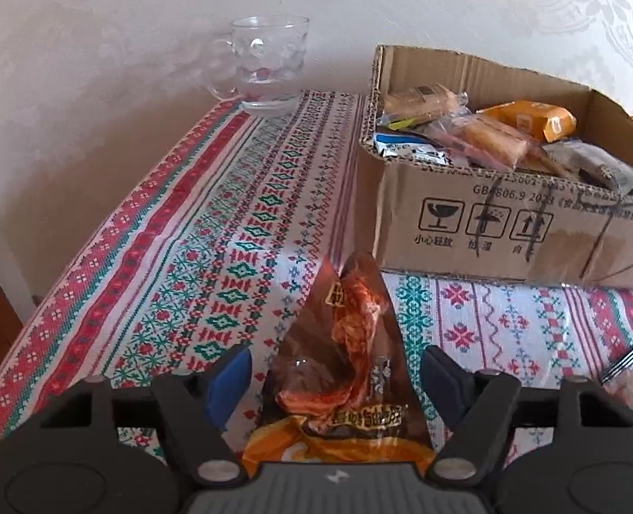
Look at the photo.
Input: Checking: how far is the cardboard box at pixel (530, 224) from my camera right now?
[A] 32 centimeters [B] 18 centimeters
Output: [B] 18 centimeters
Input: Checking: how far is the orange-brown snack bag at pixel (346, 368) from my camera right now?
[A] 25 centimeters [B] 14 centimeters
Output: [B] 14 centimeters
Input: Checking: how far is point (118, 57) from my camera right now?
[A] 43 centimeters [B] 21 centimeters
Output: [A] 43 centimeters
Input: Checking: how far is point (316, 90) from my camera right now?
[A] 67 centimeters [B] 29 centimeters [C] 44 centimeters
Output: [C] 44 centimeters
Input: Checking: how far is point (602, 50) from my camera right now?
[A] 34 centimeters [B] 159 centimeters [C] 16 centimeters [D] 74 centimeters
Output: [A] 34 centimeters
Input: Checking: how far is point (482, 92) from my camera right now?
[A] 20 centimeters [B] 37 centimeters
Output: [B] 37 centimeters
Input: If you measured straight from the orange-brown snack bag at pixel (346, 368) to the cardboard box at pixel (530, 224) with a ruler, what would you get?
[A] 12 centimeters [B] 3 centimeters [C] 1 centimeter [D] 6 centimeters
Output: [A] 12 centimeters
Input: Point (4, 195) or point (241, 322), farther from camera?
[A] point (241, 322) [B] point (4, 195)
Output: [B] point (4, 195)
